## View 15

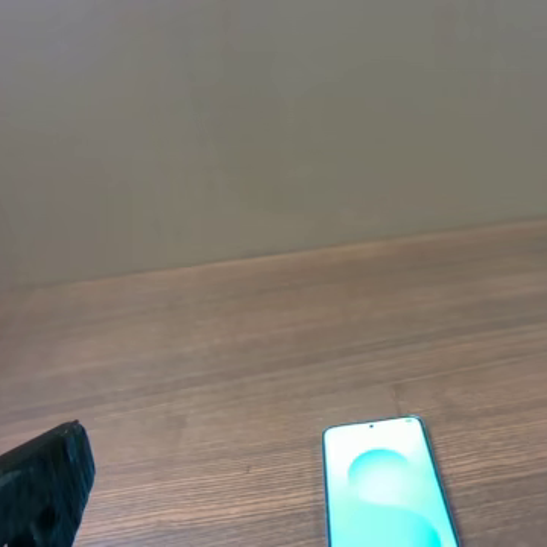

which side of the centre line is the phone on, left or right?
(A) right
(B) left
A
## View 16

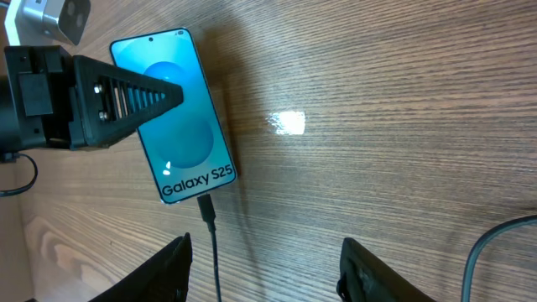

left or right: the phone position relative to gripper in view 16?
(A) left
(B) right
A
